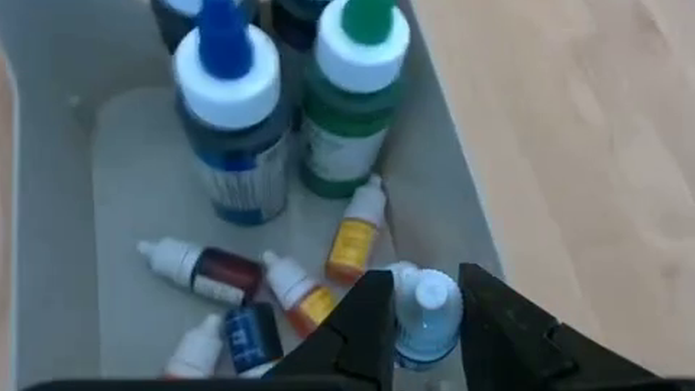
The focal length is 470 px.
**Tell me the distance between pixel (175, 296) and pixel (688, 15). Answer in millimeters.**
Roughly 377 mm in a straight line.

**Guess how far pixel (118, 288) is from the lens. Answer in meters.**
Roughly 0.197 m.

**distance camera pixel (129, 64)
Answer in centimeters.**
21.7 cm.

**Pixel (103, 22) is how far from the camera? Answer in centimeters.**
Somewhere near 19.4 cm.

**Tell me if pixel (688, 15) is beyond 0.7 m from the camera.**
no

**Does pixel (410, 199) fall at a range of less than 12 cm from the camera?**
no

